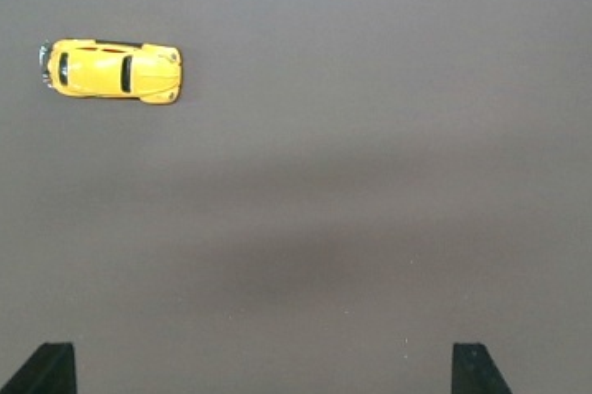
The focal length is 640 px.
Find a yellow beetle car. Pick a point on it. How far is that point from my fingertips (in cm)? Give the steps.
Where the fingertips would meet: pixel (266, 355), depth ≈ 16.4 cm
Yellow beetle car: pixel (79, 66), depth ≈ 50.2 cm
Forward = object depth − fingertip depth = 50.2 − 16.4 = 33.8 cm
Right of the fingertips ≈ -16.8 cm
Down from the fingertips ≈ -10.0 cm
Straight-line distance = √(forward² + right² + down²) = √(33.8² + (-16.8)² + (-10.0)²) = 39.0 cm
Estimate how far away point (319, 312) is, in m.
0.569
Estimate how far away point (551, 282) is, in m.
0.570
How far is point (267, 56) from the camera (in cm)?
53.1
